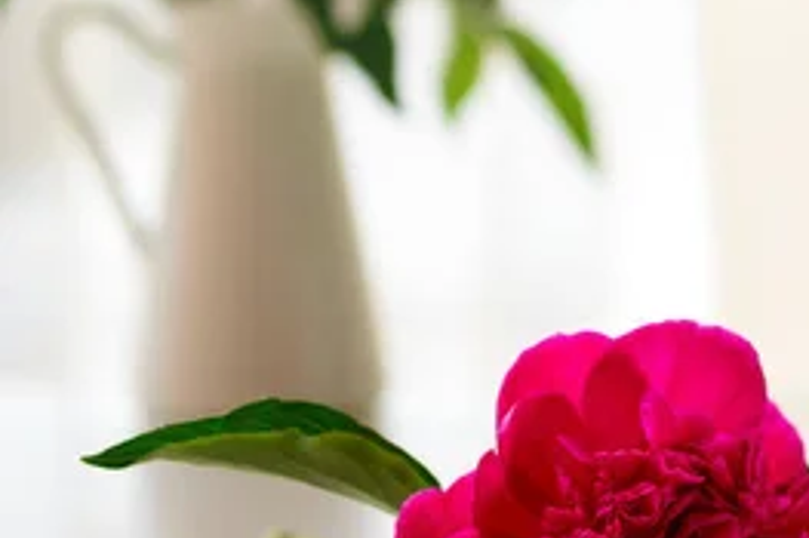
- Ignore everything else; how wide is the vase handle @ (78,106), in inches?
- 2.1 in.
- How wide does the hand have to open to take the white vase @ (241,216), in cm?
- 8.8 cm.
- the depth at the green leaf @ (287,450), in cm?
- 100.4 cm.
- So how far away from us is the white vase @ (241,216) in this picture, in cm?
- 146.7 cm.
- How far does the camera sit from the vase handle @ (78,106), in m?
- 1.558 m.
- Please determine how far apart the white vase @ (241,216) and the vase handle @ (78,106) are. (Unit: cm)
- 12.8 cm.
